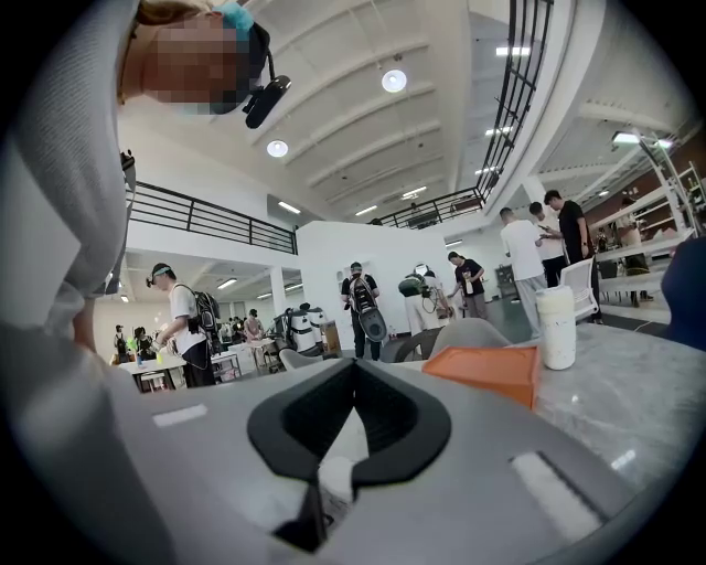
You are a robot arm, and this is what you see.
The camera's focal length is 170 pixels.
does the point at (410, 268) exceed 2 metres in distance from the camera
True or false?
true
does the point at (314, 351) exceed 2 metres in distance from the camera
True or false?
true
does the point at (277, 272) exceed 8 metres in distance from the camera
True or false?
false
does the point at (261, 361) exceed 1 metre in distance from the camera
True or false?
true
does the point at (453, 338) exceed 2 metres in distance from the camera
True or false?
false
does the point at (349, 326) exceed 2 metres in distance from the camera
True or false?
true
